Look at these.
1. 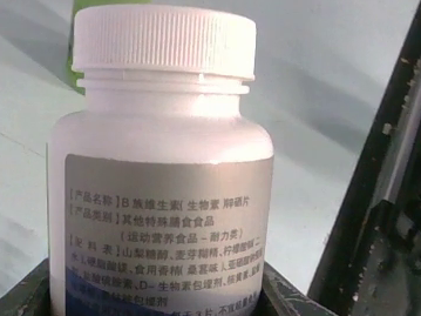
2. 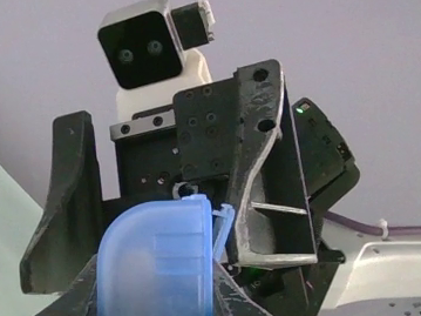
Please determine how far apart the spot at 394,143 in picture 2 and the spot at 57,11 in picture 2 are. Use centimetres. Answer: 54.5 cm
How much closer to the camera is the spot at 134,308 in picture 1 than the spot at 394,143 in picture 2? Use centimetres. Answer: 65.4 cm
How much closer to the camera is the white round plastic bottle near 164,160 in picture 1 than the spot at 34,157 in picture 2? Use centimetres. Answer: 72.2 cm
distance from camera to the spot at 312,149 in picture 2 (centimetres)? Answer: 32.7 cm
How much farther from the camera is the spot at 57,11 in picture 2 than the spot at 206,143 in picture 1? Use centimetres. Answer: 69.5 cm
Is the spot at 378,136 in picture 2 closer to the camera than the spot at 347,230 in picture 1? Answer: no
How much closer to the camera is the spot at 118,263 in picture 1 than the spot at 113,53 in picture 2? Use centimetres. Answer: 19.3 cm
